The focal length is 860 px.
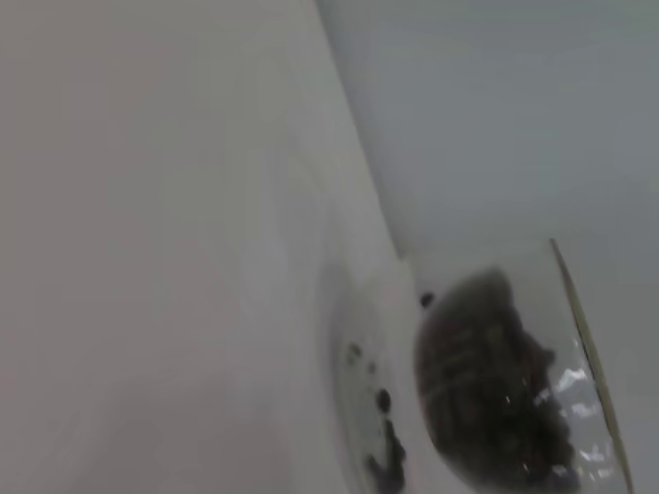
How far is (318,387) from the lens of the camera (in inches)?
10.54

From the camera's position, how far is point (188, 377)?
176 mm

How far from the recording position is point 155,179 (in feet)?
0.611

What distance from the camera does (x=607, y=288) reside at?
499 millimetres

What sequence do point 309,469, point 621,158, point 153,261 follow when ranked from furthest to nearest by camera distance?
point 621,158
point 309,469
point 153,261

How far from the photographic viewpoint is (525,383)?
27.5 centimetres

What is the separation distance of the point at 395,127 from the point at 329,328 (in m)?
0.201

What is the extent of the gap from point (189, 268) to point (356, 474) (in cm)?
12.7

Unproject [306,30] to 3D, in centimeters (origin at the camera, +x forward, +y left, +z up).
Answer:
(41.3, 1.1, 10.5)

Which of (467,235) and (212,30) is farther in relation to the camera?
(467,235)

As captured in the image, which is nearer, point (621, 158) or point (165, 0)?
point (165, 0)

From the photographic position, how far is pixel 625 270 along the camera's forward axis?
1.620 ft

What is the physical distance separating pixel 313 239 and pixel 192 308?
0.130 meters

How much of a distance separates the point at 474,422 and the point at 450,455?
17mm

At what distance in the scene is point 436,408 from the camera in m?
0.289

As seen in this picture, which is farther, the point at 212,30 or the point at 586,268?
the point at 586,268

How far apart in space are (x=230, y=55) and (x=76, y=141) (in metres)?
0.122

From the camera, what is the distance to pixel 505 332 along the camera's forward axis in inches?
11.14

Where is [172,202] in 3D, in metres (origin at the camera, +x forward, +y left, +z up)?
(0.192, 0.035, 0.010)

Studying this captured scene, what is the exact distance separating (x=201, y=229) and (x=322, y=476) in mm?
88

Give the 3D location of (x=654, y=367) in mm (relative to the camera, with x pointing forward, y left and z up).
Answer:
(516, -196, -73)

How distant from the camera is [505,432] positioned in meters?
0.278

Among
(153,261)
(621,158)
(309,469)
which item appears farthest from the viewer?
(621,158)
